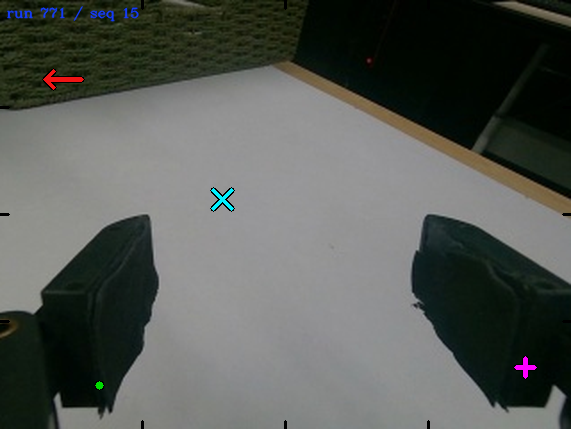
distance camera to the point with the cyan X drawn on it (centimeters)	27.0
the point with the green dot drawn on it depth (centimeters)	6.5
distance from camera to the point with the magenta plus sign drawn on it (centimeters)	7.2
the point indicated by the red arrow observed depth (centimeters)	29.8
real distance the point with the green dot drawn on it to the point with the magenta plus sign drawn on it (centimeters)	7.5
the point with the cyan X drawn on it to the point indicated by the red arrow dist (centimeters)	18.3
